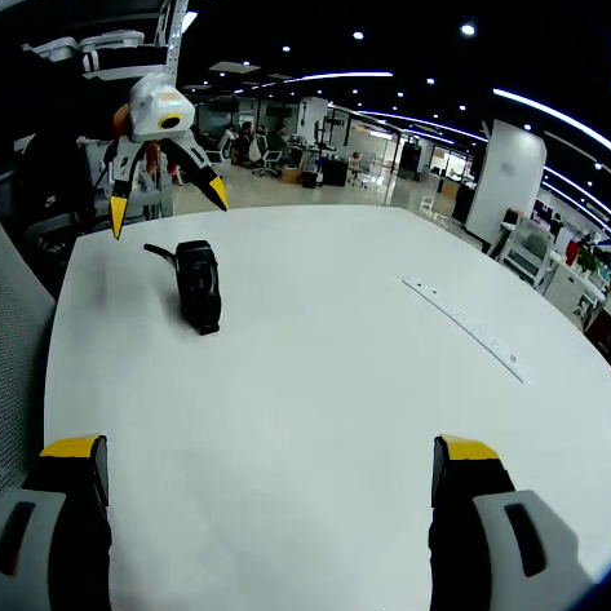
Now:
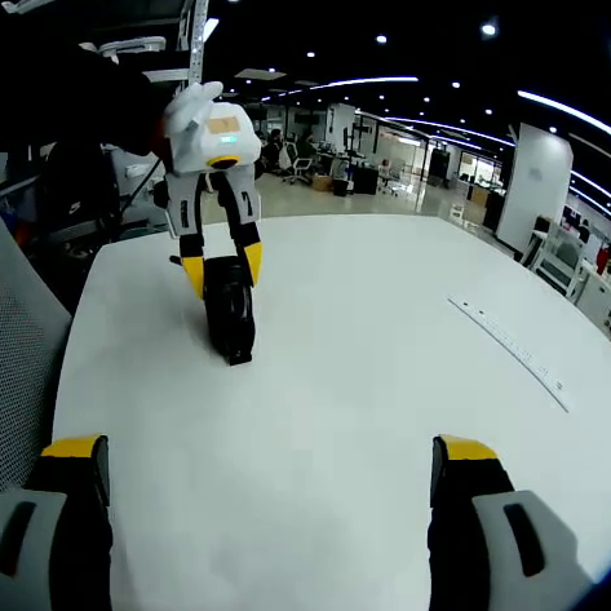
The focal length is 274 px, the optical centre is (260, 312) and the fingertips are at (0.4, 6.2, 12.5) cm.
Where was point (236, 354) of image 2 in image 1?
[205, 325]
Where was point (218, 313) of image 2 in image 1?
[189, 289]
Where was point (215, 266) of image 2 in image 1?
[185, 248]
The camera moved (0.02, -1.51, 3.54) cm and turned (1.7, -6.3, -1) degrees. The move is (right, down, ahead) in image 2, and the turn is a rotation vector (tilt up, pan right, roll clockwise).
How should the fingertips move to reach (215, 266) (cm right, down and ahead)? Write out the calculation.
Match in image 1: (185, 248)
Lens distortion: small
Without the rotation = (185, 248) rotated by (-1.7, 6.3, 1) degrees = (218, 257)
Parallax in y = 257 − 266 = -9 px, too small to triangulate
Estimated depth ≈ 27.2 cm
Right of the camera = (x − centre x) × depth ÷ focal length = (215 − 260) × 27.2 ÷ 274 = -4.5 cm
Down from the camera = (y − centre y) × depth ÷ focal length = (266 − 312) × 27.2 ÷ 274 = -4.6 cm
Offset = (right, down, depth) − fingertips = (-4.5, -4.6, 27.2) − (0.4, 6.2, 12.5) = (-4.9, -10.8, 14.7) cm
If I closed now, would that point be between the fingertips? no
